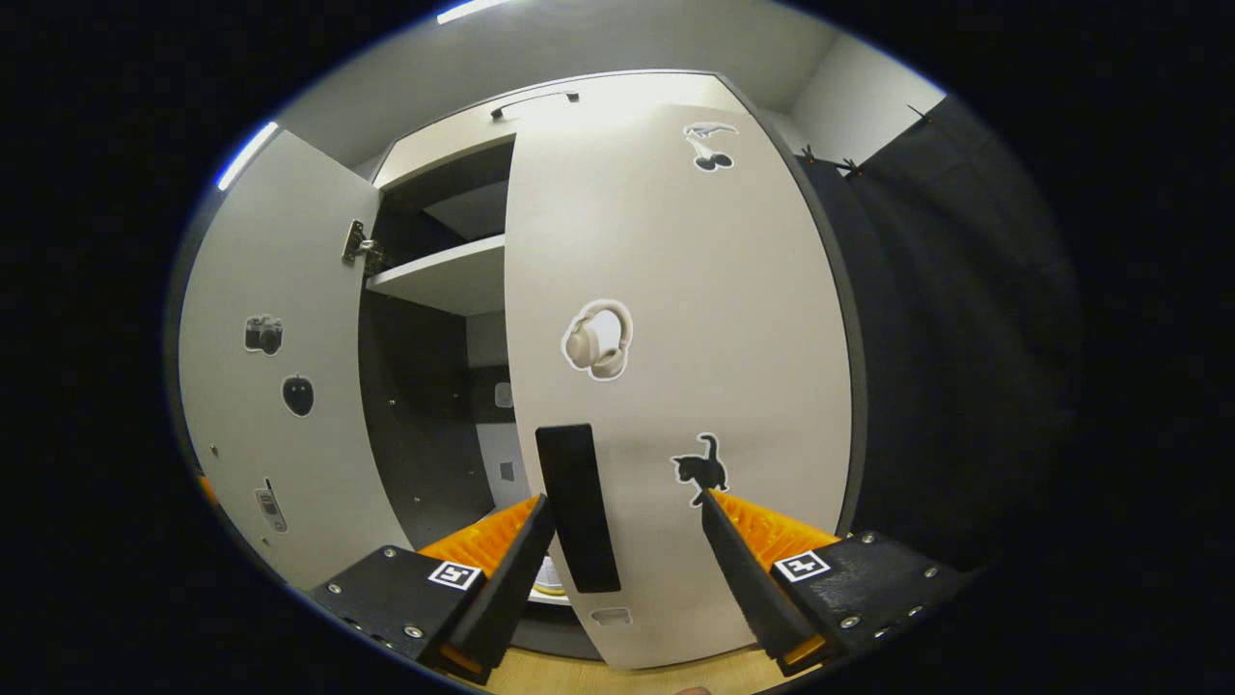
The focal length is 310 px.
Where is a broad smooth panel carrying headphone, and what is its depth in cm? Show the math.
Position in the image: (581, 346)
Edges: (571, 325), (627, 348)
Size in the image = sqrt((627 - 571)^2 + (348 - 325)^2) = 61 px
Real size: about 4.0 cm
Distance = focal length * real size / size in the image = 310 * 4.0 / 61 = 20.3 cm
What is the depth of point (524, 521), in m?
0.118
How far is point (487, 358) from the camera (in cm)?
50.3
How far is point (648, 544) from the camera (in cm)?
18.0
